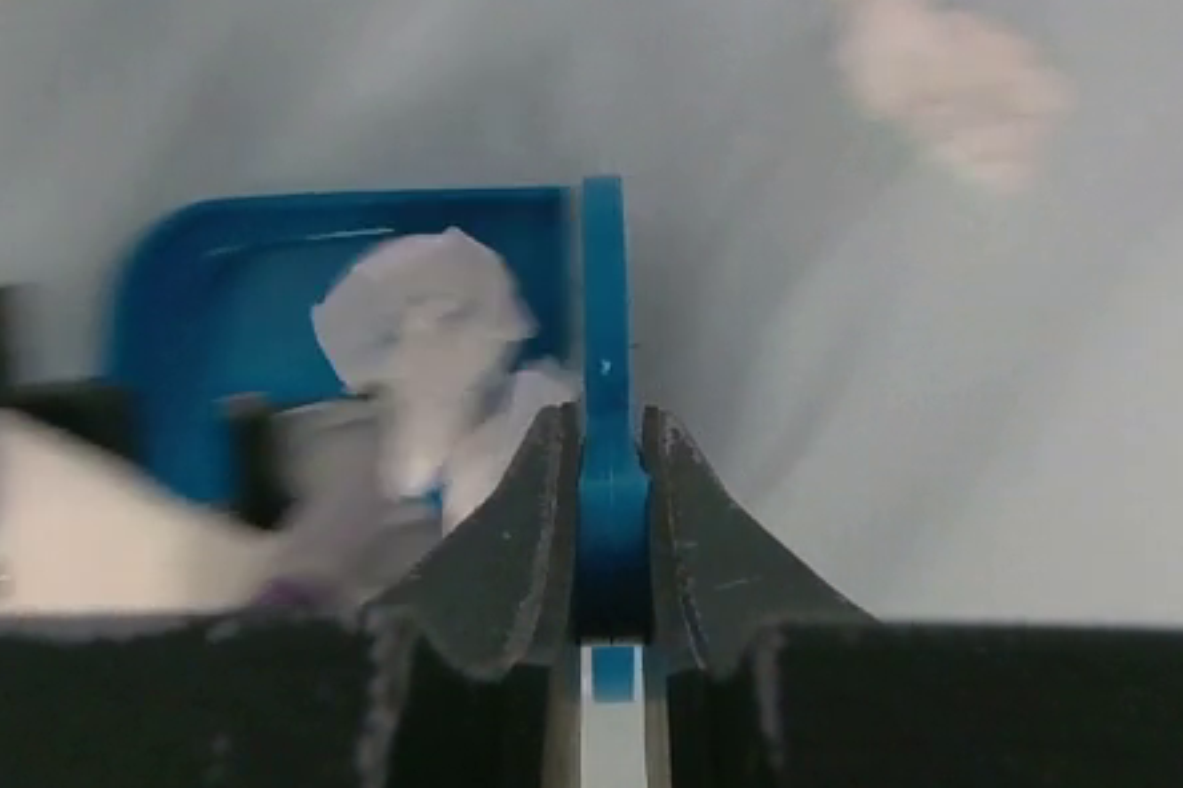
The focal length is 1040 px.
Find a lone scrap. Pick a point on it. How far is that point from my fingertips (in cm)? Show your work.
Where the fingertips would meet: pixel (606, 416), depth ≈ 14.9 cm
Lone scrap: pixel (947, 73), depth ≈ 26.0 cm
Ahead = object depth − fingertip depth = 26.0 − 14.9 = 11.1 cm
Right of the fingertips ≈ 8.5 cm
Down from the fingertips ≈ -7.3 cm
Straight-line distance = √(ahead² + right² + down²) = √(11.1² + 8.5² + (-7.3)²) = 15.8 cm
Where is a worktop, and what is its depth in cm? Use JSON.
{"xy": [1147, 413], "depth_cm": 24.6}
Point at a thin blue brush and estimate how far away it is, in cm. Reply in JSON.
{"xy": [603, 413], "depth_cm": 12.5}
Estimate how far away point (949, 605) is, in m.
0.246
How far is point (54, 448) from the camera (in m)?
0.155
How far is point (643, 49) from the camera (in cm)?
26.8
